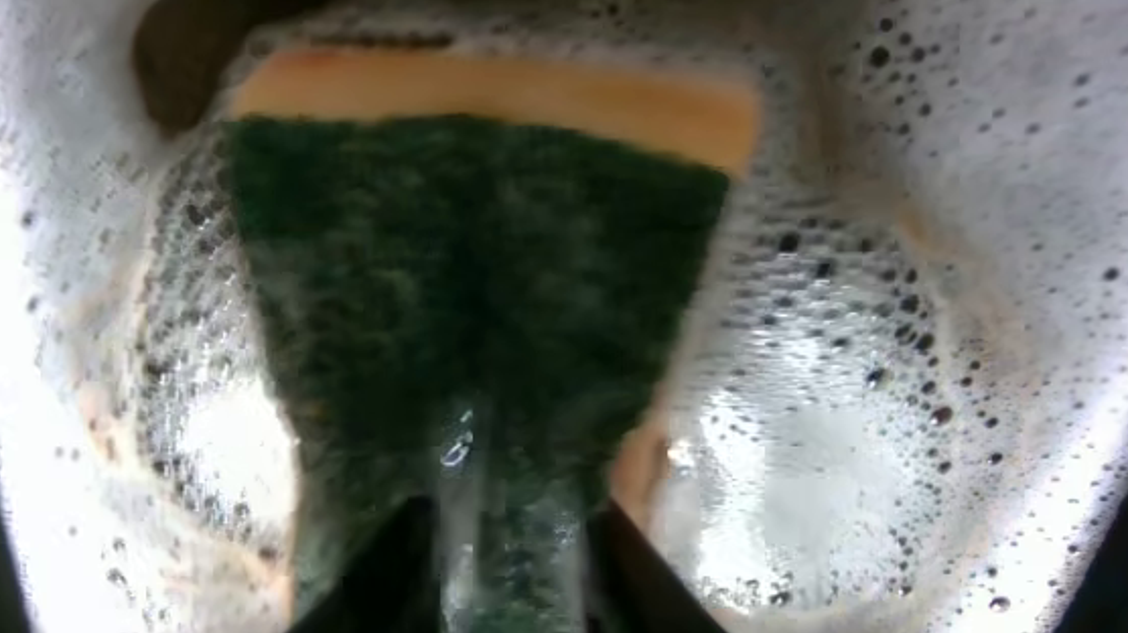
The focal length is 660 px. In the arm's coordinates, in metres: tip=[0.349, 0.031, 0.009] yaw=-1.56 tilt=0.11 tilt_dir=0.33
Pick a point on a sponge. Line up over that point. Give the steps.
Sponge: at (479, 197)
Going straight down, the gripper lands at: (503, 526)
Gap right in the picture ≈ -0.003 m
Gap up in the picture ≈ 0.047 m
Picture right, in the arm's axes = (cos(yaw), sin(yaw)) = (cos(-1.56), sin(-1.56)) = (0.011, -1.000)
Picture up, in the arm's axes = (-sin(yaw), cos(yaw)) = (1.000, 0.011)
Move = gap right × picture right + gap up × picture up = -0.003 × (0.011, -1.000) + 0.047 × (1.000, 0.011) = (0.047, 0.004) m
Target = tip + move = (0.349, 0.031) + (0.047, 0.004) = (0.396, 0.035) m
Length of the move = √(0.047² + 0.004²) = 0.047 m
Lined up to begin with (within 0.02 m)? 0.047 ≥ 0.02, so no
